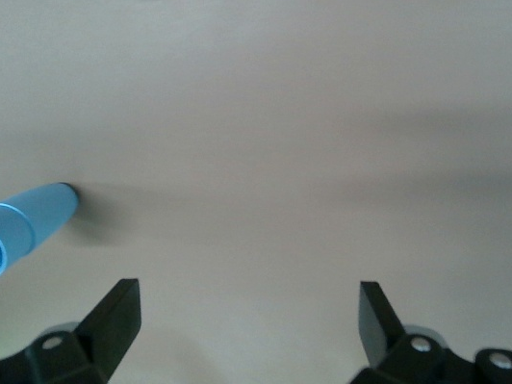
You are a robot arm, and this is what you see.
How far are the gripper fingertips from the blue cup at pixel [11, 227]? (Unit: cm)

41.1 centimeters

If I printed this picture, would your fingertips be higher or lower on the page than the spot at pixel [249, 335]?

higher

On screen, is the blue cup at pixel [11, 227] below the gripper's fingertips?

no

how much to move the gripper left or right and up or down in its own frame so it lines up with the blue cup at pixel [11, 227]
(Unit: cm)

left 30.3 centimeters and down 5.9 centimeters

